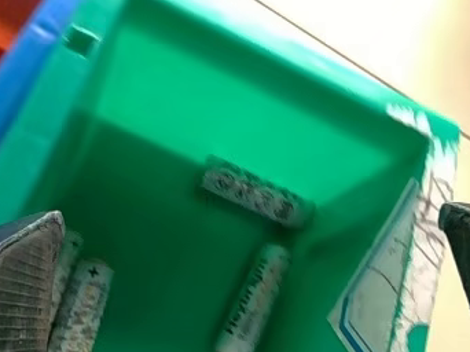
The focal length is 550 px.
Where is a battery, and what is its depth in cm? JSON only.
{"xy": [250, 311], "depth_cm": 20.4}
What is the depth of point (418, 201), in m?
0.154
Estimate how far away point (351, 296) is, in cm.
16.9
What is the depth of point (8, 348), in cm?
7.3
